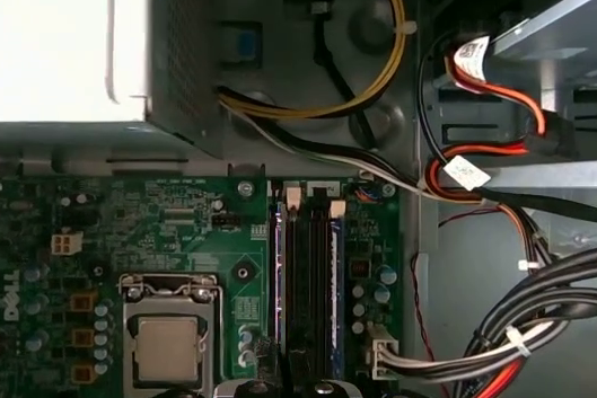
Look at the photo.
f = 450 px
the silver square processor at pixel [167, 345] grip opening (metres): 0.03
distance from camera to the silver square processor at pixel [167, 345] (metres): 0.22
